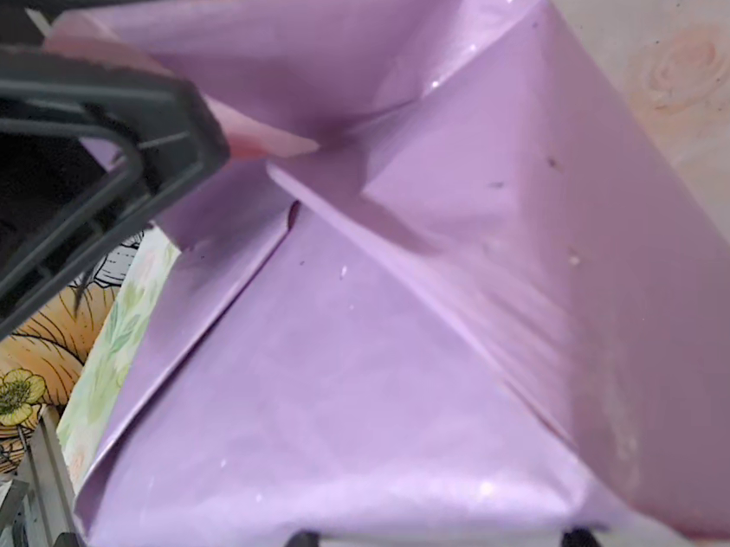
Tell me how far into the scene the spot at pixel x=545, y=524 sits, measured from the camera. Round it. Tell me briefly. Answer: Close to 7 cm.
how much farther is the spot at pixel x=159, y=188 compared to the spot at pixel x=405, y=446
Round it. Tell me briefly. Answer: That's about 2 cm.
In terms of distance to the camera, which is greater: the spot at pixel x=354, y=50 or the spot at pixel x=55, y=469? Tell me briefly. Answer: Looks like the spot at pixel x=55, y=469.
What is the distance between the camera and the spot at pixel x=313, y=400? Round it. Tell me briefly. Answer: The depth is 10 cm.
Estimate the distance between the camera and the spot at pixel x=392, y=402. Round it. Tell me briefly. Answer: The spot at pixel x=392, y=402 sits about 9 cm away.
